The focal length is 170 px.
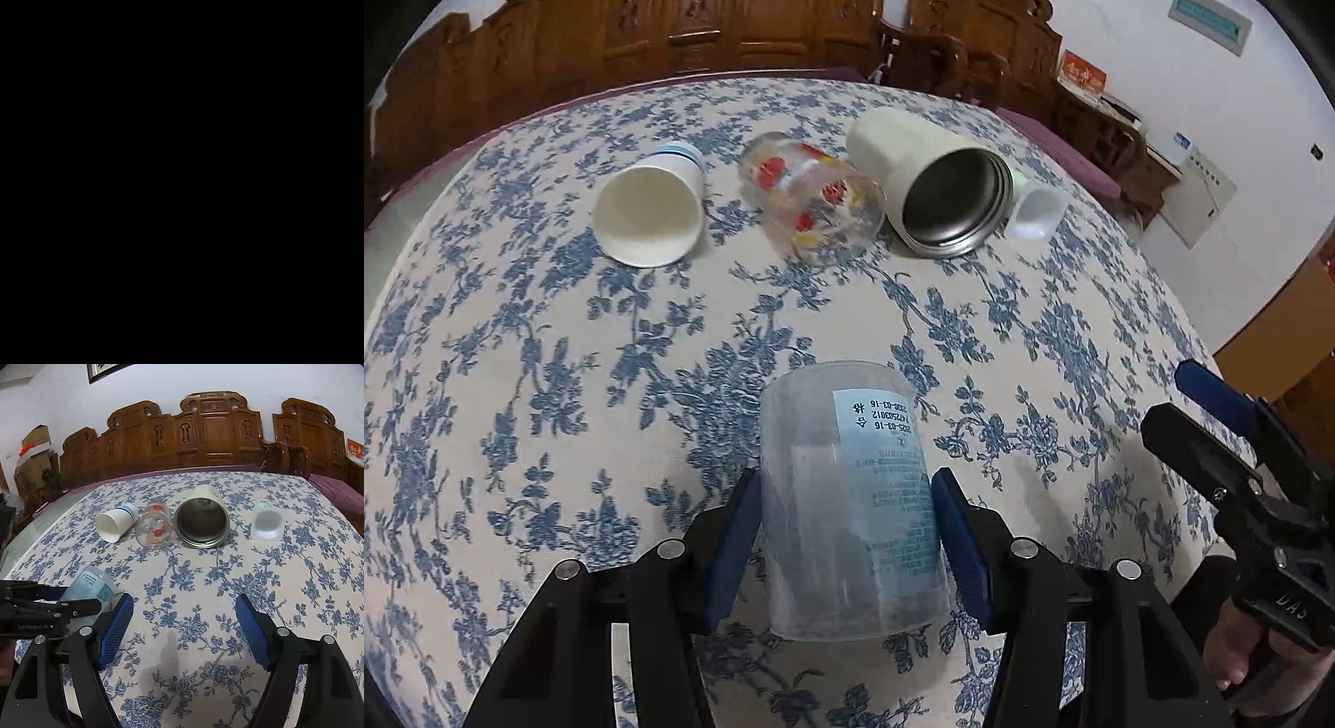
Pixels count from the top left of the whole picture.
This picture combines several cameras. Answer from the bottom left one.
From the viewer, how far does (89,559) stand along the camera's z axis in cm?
32.0

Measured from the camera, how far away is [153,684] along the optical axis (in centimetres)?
13.5

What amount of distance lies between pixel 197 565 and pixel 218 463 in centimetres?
117.3

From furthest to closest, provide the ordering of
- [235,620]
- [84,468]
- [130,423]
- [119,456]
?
[84,468] → [119,456] → [130,423] → [235,620]

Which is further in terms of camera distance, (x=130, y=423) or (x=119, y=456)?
(x=119, y=456)

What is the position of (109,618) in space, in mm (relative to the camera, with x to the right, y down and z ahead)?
(-39, 39, 83)

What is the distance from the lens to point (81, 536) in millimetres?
411

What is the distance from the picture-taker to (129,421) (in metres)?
1.183

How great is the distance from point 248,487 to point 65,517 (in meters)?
0.675

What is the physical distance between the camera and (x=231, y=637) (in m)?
0.168

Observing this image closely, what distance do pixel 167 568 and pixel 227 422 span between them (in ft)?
4.250

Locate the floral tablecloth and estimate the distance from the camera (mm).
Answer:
(269, 576), 226 mm

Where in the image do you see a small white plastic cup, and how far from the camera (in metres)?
(266, 521), 0.276 metres

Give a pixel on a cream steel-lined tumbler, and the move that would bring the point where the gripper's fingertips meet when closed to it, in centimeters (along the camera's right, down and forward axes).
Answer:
(201, 519), offset (3.2, -8.8, 17.2)

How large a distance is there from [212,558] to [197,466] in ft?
3.836

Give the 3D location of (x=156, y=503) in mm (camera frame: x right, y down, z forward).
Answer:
(-52, -85, 338)

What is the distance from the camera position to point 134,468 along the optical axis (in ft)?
4.515

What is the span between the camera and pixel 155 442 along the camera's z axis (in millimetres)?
1239

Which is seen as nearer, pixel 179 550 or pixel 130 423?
pixel 179 550

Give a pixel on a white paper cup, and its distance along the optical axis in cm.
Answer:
(115,524), 33.2 cm

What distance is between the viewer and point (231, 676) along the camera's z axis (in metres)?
0.132
